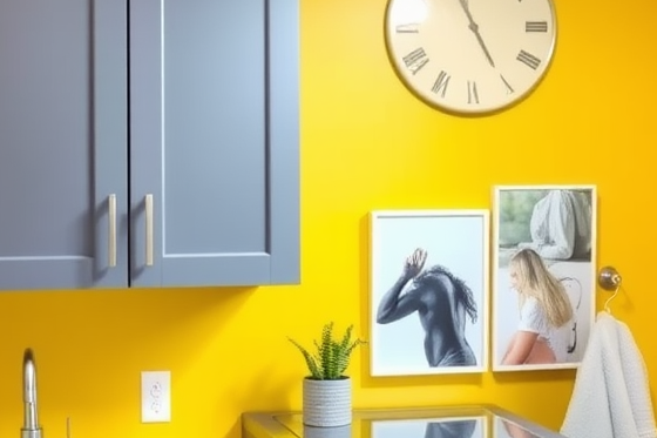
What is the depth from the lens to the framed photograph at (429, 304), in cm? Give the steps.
Opposite edges: (429, 209), (429, 374)
Real size parallel to the image plane: about 38.7 cm
Apparent size = 374 - 209 = 165 px
Focal length: about 1510 px
Distance from the camera = focal length * real size / apparent size = 1510 * 38.7 / 165 = 354.2 cm
